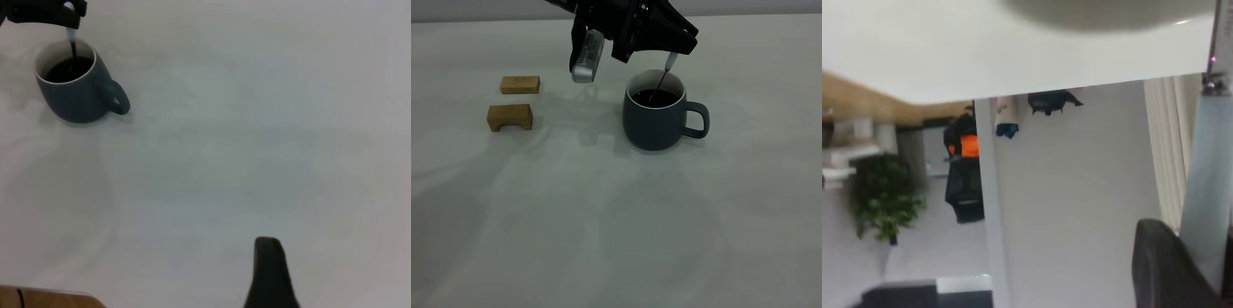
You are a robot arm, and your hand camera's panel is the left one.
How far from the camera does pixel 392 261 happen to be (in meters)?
0.464

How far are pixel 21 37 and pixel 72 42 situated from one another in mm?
173

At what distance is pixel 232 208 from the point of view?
1.632ft

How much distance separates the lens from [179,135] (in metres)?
0.552

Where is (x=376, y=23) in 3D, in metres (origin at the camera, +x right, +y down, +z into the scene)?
(0.289, -0.222, 0.656)

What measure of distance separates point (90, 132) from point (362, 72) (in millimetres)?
418

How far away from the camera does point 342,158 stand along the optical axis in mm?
532

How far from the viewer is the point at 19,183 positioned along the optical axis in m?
0.517

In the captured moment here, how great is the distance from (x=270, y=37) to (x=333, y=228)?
32.8 cm

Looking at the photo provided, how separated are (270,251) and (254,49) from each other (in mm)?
559

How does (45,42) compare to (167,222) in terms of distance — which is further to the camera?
(45,42)

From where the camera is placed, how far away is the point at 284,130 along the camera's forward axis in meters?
0.554

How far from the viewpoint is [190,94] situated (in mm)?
588

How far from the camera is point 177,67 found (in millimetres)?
612

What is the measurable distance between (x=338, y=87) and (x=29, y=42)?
0.493 metres

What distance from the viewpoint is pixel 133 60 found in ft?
2.035

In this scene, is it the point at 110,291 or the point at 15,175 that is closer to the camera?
the point at 110,291

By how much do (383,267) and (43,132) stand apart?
1.558 feet

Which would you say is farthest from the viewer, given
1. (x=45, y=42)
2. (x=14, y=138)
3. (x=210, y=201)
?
(x=45, y=42)

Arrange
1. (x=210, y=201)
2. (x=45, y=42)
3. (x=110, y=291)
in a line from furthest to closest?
(x=45, y=42) > (x=210, y=201) > (x=110, y=291)

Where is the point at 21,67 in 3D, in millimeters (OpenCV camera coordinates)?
(-282, -140, 613)

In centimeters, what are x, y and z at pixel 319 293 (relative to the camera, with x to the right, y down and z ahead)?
(13.3, 15.5, 44.7)

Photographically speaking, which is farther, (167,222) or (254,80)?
(254,80)
